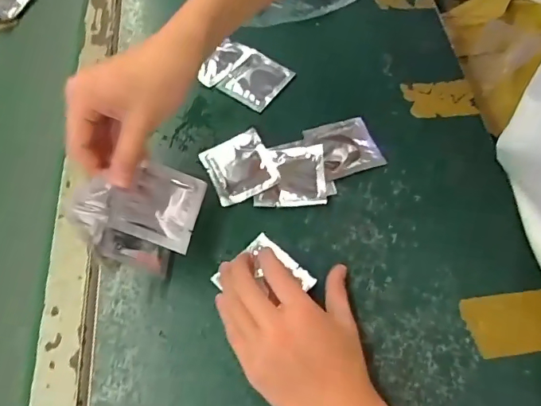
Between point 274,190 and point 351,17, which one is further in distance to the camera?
point 351,17

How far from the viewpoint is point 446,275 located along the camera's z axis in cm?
39.8

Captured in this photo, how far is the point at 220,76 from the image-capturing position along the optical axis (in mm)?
512

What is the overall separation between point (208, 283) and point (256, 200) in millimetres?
92

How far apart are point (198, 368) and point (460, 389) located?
20.9 centimetres

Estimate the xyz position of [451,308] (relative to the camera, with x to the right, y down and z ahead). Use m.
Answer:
(0.156, 0.091, 0.386)

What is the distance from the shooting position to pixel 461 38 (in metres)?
1.42

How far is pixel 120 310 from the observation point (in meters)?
0.38

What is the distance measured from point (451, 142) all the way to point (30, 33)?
20.53 inches

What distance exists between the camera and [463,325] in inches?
14.94

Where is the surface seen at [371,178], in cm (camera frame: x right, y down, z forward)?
(10.1, -2.4, 45.0)

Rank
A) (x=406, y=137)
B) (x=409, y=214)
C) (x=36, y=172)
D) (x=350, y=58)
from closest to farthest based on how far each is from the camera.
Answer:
(x=409, y=214) → (x=406, y=137) → (x=350, y=58) → (x=36, y=172)

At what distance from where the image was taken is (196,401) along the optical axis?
35.1cm

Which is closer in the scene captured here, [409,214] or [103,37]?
[409,214]

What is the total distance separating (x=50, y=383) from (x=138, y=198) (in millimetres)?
160

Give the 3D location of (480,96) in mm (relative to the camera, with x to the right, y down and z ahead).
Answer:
(597, -301, 1274)

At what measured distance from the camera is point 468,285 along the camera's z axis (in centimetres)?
39.4

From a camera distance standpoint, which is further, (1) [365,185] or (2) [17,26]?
(2) [17,26]

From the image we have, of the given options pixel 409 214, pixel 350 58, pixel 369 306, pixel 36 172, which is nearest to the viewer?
pixel 369 306

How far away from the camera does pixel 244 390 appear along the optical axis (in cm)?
35.5

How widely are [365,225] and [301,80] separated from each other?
191 mm

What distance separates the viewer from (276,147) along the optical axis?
1.510 feet

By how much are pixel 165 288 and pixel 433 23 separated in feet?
1.48
